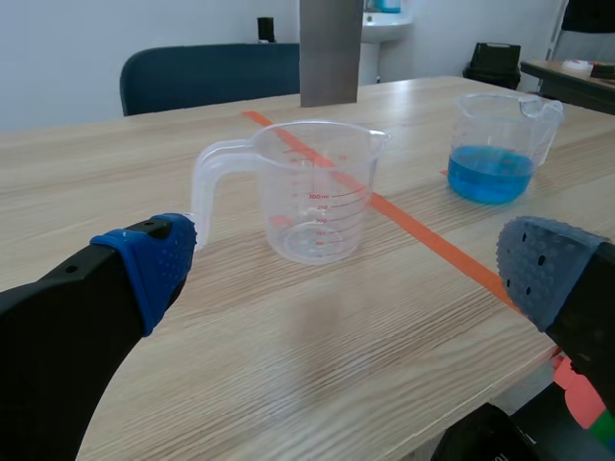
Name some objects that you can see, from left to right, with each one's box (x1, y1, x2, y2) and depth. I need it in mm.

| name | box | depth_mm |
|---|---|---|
| dark blue chair | [120, 43, 300, 115] | 659 |
| clear plastic measuring cup | [192, 121, 390, 265] | 233 |
| orange tape strip | [243, 111, 521, 313] | 305 |
| white sink | [361, 12, 411, 43] | 2200 |
| clear plastic measuring cup | [448, 93, 563, 204] | 328 |
| black trash bin | [463, 43, 521, 89] | 2405 |

